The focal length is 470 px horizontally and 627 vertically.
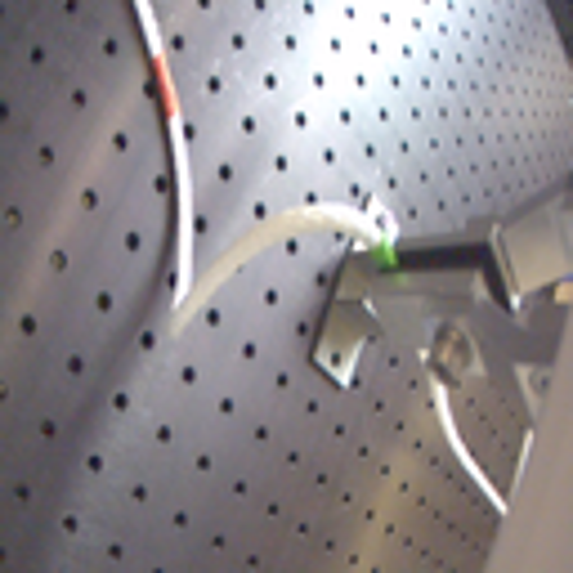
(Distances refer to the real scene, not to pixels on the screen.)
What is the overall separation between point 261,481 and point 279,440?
0.019 m

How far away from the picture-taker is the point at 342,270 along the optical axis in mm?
276

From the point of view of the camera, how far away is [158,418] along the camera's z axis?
0.696 feet

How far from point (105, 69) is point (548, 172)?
0.451m

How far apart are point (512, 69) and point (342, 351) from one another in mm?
302

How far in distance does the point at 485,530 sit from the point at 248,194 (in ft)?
1.045

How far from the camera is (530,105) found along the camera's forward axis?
0.433 meters

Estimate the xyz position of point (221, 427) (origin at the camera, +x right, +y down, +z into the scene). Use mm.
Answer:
(-35, 52, 232)

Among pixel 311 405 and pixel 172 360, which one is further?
pixel 311 405

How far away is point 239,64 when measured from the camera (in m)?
0.236

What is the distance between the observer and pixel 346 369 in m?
0.274

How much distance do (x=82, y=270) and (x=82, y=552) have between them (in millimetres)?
97

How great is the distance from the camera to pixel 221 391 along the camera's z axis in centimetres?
23.2

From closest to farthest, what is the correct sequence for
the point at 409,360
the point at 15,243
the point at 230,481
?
the point at 15,243 → the point at 230,481 → the point at 409,360

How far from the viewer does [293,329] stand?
25.7 cm

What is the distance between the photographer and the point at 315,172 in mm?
266

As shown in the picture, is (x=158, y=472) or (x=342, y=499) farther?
(x=342, y=499)

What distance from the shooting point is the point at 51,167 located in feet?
0.597

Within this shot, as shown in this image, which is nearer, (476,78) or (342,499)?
(342,499)

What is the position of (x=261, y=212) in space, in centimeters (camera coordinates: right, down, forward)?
(-1.6, -3.2, 26.1)

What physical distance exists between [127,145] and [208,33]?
62 mm

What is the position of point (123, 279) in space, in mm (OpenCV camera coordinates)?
(-75, -3, 202)

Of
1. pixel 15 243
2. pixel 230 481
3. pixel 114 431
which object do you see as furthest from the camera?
pixel 230 481
